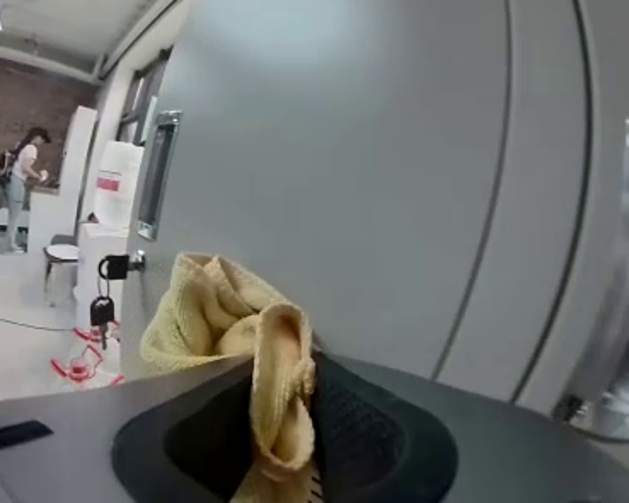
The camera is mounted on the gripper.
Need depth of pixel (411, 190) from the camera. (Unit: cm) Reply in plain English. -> The range from the camera to pixel (411, 190) is 9.5 centimeters.
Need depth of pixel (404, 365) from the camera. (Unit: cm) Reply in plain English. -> The range from the camera to pixel (404, 365) is 9.6 centimeters.
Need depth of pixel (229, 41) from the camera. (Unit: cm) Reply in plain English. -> The range from the camera to pixel (229, 41) is 15.3 centimeters.
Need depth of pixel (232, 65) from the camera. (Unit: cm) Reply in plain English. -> The range from the camera to pixel (232, 65) is 14.9 centimeters.
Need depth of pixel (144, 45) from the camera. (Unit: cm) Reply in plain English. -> The range from the camera to pixel (144, 45) is 194.4 centimeters.
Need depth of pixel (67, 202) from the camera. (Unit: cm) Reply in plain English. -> The range from the camera to pixel (67, 202) is 242.2 centimeters.
